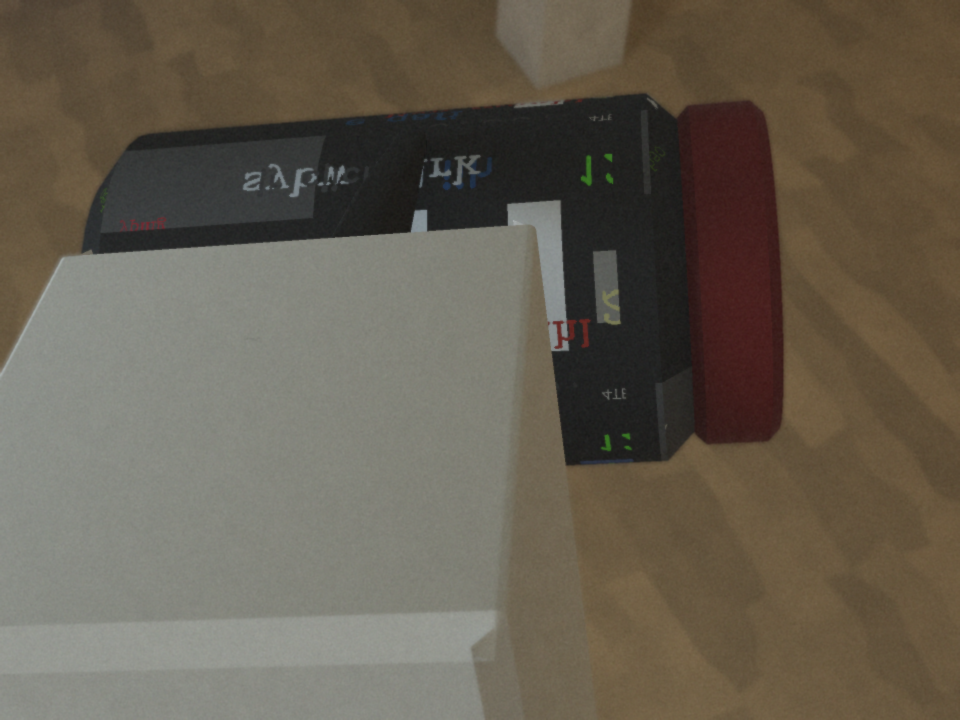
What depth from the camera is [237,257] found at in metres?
0.159

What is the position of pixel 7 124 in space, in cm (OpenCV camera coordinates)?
(-66.4, -33.1, 200.3)

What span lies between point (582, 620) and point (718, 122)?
9.3 cm

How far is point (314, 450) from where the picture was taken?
132 mm

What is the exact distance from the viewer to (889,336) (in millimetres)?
1829

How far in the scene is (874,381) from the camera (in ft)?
5.848

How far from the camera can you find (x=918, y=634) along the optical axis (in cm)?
156.6

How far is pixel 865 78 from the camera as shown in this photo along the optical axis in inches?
84.28

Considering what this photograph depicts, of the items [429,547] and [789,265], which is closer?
[429,547]

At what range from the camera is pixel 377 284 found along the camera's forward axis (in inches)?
5.96

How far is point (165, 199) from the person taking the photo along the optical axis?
24.3 cm

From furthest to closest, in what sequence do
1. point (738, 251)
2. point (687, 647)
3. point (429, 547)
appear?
point (687, 647), point (738, 251), point (429, 547)

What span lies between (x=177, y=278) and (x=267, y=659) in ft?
0.183

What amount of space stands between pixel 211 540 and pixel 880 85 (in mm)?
2145

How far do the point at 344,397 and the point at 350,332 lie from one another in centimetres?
1.0

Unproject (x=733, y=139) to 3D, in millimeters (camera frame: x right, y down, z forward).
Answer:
(42, -37, 236)

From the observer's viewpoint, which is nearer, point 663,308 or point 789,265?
point 663,308

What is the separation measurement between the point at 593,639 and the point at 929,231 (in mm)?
795

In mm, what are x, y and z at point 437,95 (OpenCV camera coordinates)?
(-62, -385, 2078)

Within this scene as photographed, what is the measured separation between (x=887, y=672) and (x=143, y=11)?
1.433 metres

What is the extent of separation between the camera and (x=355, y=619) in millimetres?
115

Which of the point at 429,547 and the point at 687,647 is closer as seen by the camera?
the point at 429,547

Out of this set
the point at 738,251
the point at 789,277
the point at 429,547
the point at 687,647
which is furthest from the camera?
the point at 789,277
